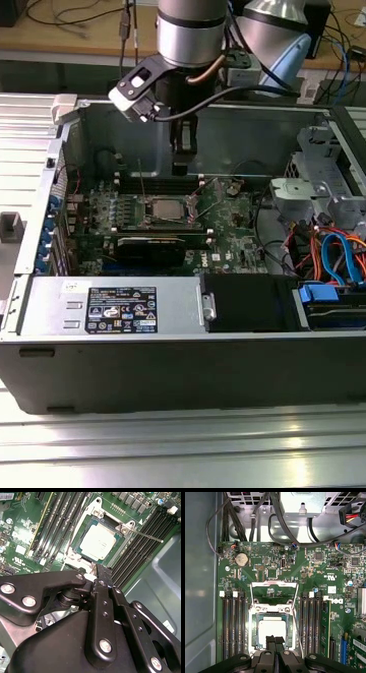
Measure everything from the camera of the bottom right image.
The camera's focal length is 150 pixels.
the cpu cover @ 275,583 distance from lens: 237 mm
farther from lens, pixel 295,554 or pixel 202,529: Pixel 295,554
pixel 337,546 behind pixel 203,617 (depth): 32 mm
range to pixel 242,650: 237 mm
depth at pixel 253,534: 255 mm
